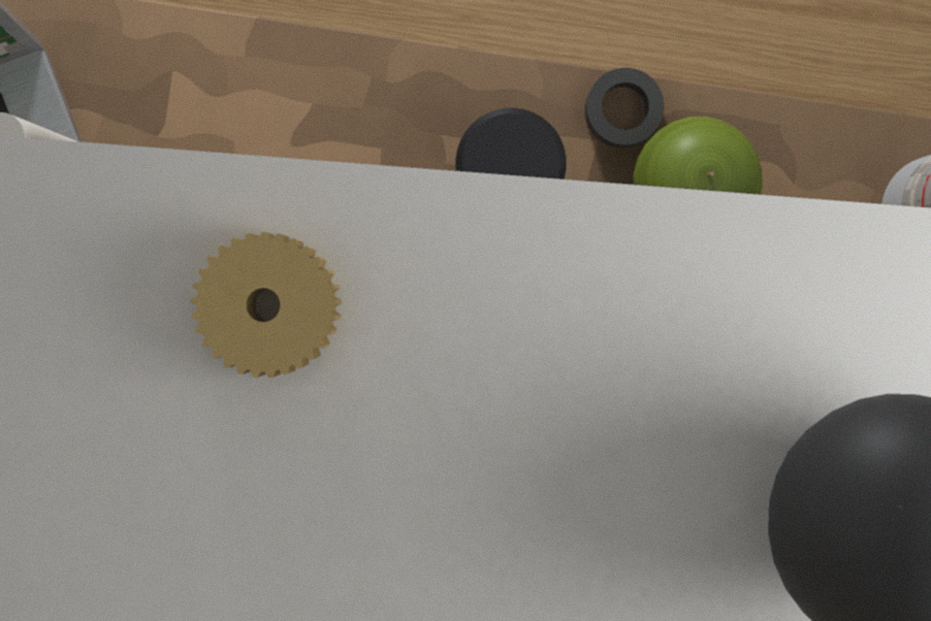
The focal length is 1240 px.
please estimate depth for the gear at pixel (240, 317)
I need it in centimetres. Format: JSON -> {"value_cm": 33.3}
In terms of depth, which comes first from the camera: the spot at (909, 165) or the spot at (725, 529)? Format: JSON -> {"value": "spot at (725, 529)"}
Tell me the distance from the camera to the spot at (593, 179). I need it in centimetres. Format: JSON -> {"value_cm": 85.5}
